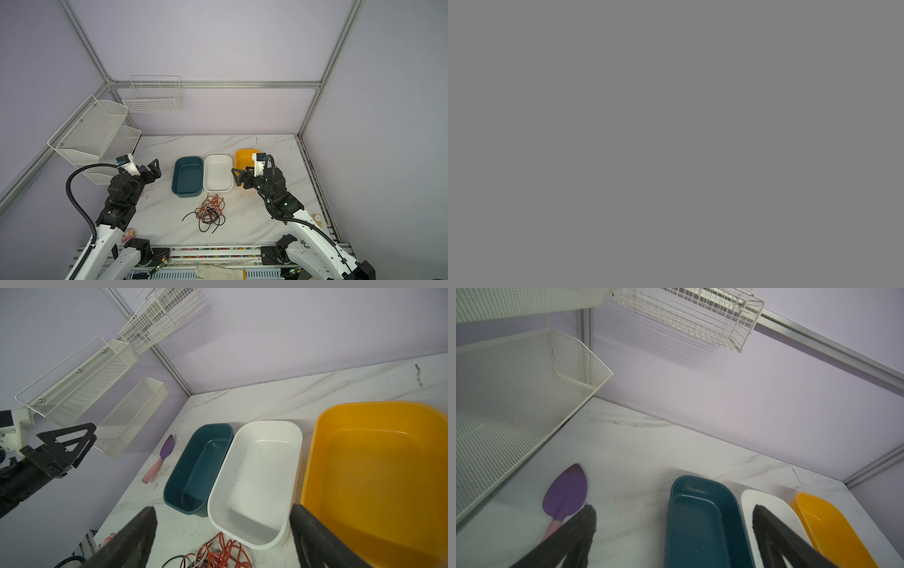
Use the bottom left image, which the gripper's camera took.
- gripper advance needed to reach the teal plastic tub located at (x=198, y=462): 35 centimeters.
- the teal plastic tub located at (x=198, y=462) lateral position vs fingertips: Left: 7 centimeters.
